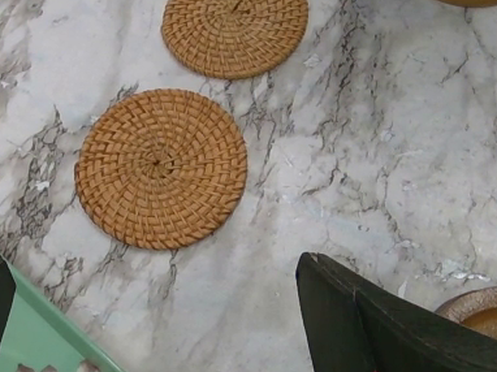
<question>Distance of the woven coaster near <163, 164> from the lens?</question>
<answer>I'd say 31.6 cm.</answer>
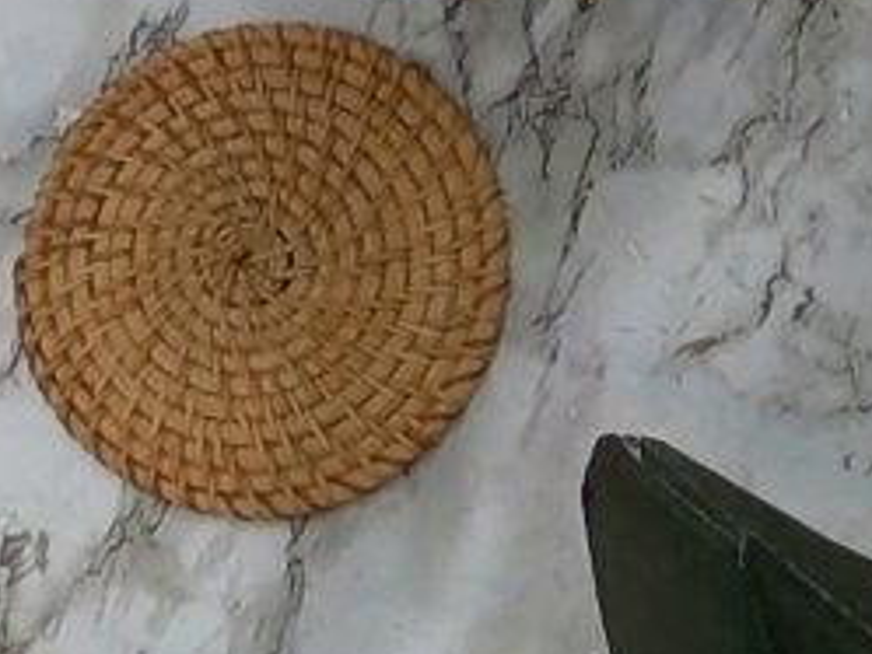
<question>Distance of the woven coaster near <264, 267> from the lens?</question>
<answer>I'd say 29.1 cm.</answer>
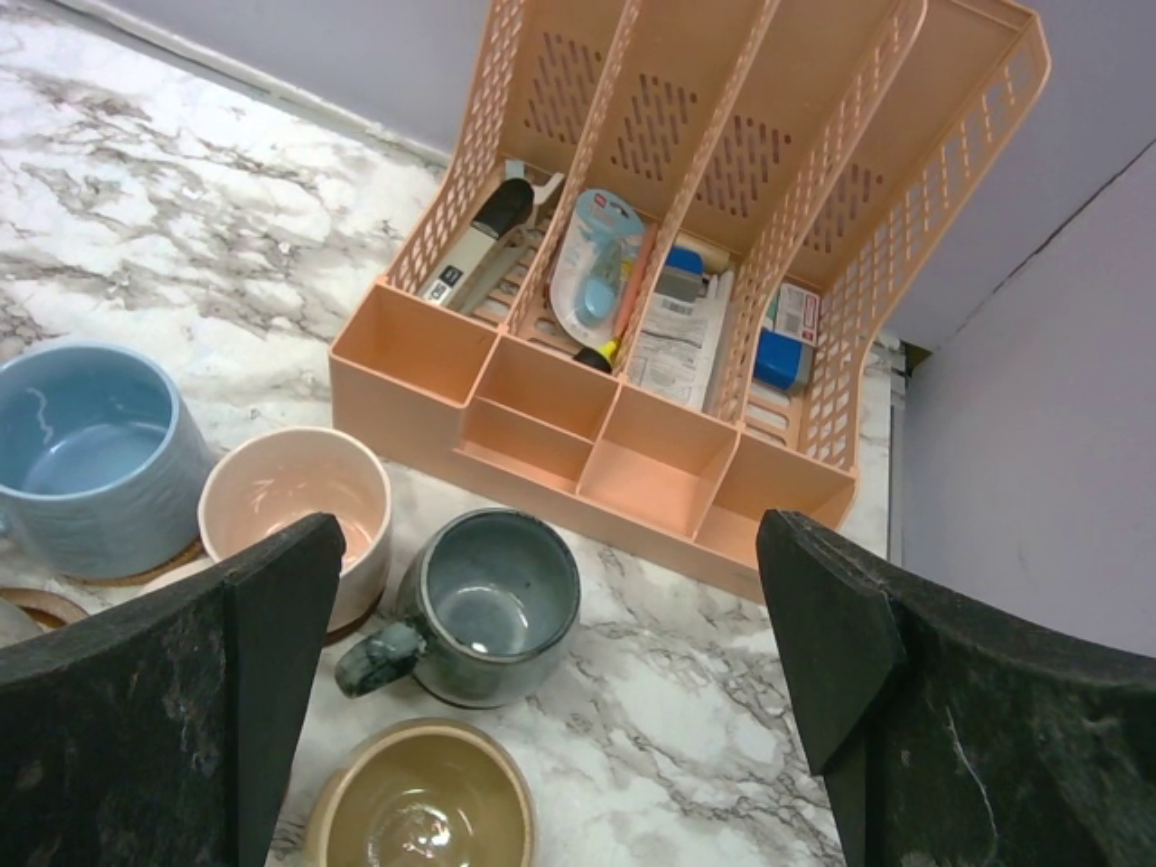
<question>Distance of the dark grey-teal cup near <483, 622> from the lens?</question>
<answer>I'd say 41.9 cm.</answer>
